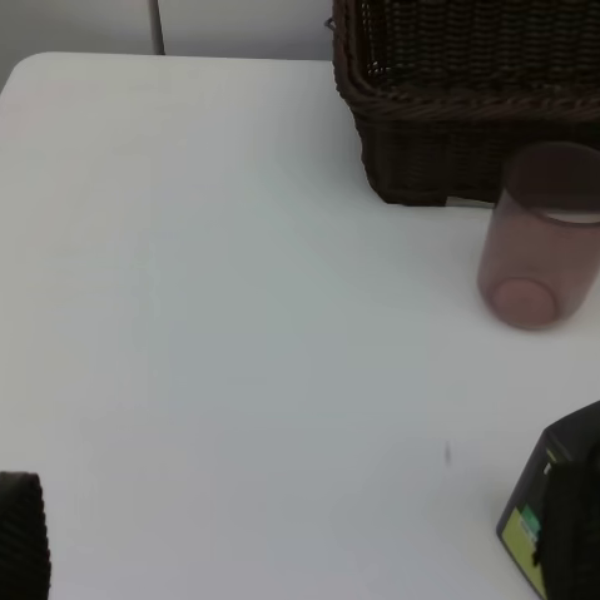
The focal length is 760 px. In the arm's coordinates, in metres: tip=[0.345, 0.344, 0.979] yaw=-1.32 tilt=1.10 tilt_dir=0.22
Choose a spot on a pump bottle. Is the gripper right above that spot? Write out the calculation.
Pump bottle: pixel (576, 439)
Spot straight below the gripper: below the image
Error right in the image: about 0.125 m
Error up in the image: about 0.095 m
Image right, in the arm's axes = (cos(yaw), sin(yaw)) = (cos(-1.32), sin(-1.32)) = (0.248, -0.969)
Image up, in the arm's axes = (-sin(yaw), cos(yaw)) = (0.969, 0.248)
Move = error right * image right + error up * image up = 0.125 * (0.248, -0.969) + 0.095 * (0.969, 0.248) = (0.123, -0.098) m
New position = tip + move = (0.345, 0.344) + (0.123, -0.098) = (0.468, 0.246) m
Distance to move = sqrt(0.123^2 + (-0.098)^2) = 0.157 m
Lined up (within 0.02 m)? 0.157 >= 0.02, so no
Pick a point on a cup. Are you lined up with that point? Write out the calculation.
Cup: pixel (549, 238)
Spot straight below the gripper: below the image
Error right in the image: about 0.151 m
Error up in the image: about 0.223 m
Image right, in the arm's axes = (cos(yaw), sin(yaw)) = (cos(-1.32), sin(-1.32)) = (0.248, -0.969)
Image up, in the arm's axes = (-sin(yaw), cos(yaw)) = (0.969, 0.248)
Move = error right * image right + error up * image up = 0.151 * (0.248, -0.969) + 0.223 * (0.969, 0.248) = (0.254, -0.091) m
New position = tip + move = (0.345, 0.344) + (0.254, -0.091) = (0.599, 0.253) m
Distance to move = sqrt(0.254^2 + (-0.091)^2) = 0.270 m
Lined up (within 0.02 m)? 0.270 >= 0.02, so no
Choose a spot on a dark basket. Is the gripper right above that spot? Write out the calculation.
Dark basket: pixel (504, 99)
Spot straight below the gripper: below the image
Error right in the image: about 0.145 m
Error up in the image: about 0.325 m
Image right, in the arm's axes = (cos(yaw), sin(yaw)) = (cos(-1.32), sin(-1.32)) = (0.248, -0.969)
Image up, in the arm's axes = (-sin(yaw), cos(yaw)) = (0.969, 0.248)
Move = error right * image right + error up * image up = 0.145 * (0.248, -0.969) + 0.325 * (0.969, 0.248) = (0.351, -0.060) m
New position = tip + move = (0.345, 0.344) + (0.351, -0.060) = (0.696, 0.284) m
Distance to move = sqrt(0.351^2 + (-0.060)^2) = 0.356 m
Lined up (within 0.02 m)? 0.356 >= 0.02, so no
